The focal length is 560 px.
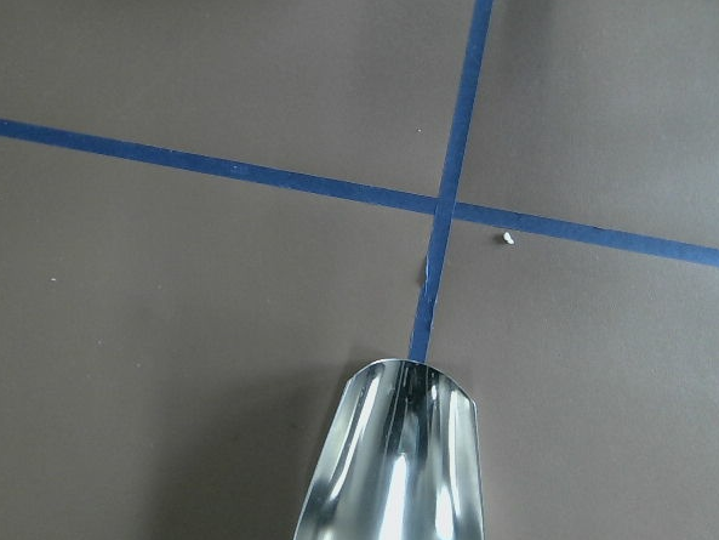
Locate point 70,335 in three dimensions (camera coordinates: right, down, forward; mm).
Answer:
(-166, 38, 322)

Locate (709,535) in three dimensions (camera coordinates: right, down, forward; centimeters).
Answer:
(19.9, 15.1, 31.7)

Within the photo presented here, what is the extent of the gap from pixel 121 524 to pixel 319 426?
12.6 centimetres

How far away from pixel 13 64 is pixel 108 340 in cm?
17.0

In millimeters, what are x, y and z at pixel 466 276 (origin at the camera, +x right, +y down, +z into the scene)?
(61, 3, 320)

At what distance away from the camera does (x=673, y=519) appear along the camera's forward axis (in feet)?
1.04

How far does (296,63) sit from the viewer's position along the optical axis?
1.062 ft

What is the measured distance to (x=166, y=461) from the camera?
0.32 m

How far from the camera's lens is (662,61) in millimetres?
321

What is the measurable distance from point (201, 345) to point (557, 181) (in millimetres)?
224

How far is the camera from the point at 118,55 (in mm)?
325

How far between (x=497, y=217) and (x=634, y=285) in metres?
0.09

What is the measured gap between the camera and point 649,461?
12.51 inches

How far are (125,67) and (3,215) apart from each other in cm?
11.1

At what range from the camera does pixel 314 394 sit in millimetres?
320

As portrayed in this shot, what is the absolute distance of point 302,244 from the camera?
0.32 meters

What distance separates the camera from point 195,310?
1.056ft

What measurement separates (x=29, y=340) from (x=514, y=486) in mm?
290
